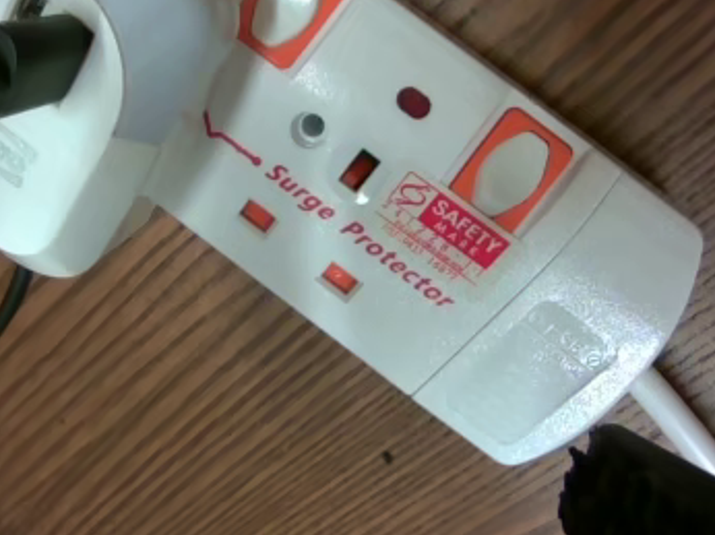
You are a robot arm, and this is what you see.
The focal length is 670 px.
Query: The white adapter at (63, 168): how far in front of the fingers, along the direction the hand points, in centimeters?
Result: 3.3 cm
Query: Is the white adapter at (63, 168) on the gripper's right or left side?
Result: Left
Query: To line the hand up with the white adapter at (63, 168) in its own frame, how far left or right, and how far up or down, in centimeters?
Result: 3.3 cm left; 3.1 cm up
